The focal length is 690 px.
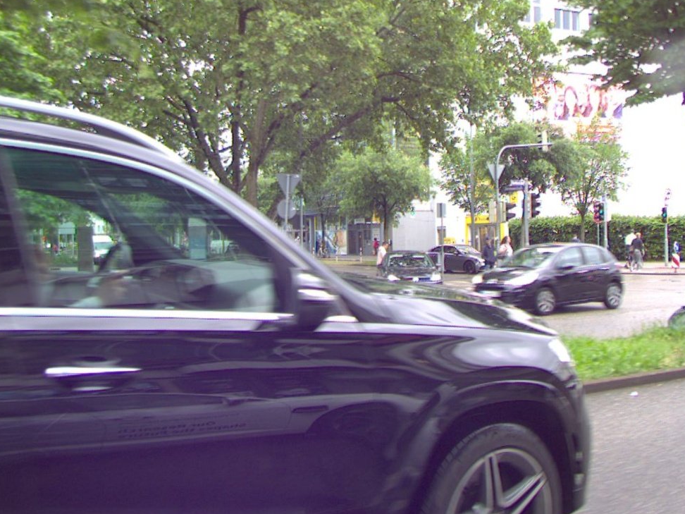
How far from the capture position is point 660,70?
1065 cm

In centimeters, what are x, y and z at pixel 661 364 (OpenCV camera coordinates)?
(334, 108, 758)

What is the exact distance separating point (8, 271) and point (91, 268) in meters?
0.35

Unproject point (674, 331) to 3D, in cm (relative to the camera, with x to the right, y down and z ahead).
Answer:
(432, 92, 940)

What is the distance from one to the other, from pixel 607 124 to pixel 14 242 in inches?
1609

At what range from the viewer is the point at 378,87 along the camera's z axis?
104 feet

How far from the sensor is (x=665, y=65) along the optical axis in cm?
1058

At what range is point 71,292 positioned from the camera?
2817mm

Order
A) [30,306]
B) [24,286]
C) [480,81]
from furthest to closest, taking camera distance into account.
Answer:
[480,81] > [24,286] > [30,306]

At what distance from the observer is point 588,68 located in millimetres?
10443

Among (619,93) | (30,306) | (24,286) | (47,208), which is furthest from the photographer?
(619,93)

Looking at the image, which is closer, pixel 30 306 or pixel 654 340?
pixel 30 306

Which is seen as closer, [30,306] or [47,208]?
[47,208]

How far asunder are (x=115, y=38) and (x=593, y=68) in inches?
297

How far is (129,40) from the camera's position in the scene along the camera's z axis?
5.74 metres

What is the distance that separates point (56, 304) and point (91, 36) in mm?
3549

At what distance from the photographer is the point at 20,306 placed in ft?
8.83

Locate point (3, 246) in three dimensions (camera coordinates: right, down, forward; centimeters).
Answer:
(-146, -5, 289)

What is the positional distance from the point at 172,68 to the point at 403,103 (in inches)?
613

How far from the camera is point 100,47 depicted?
582 centimetres

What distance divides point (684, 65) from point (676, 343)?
11.0 feet

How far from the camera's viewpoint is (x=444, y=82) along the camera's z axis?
26.3 meters
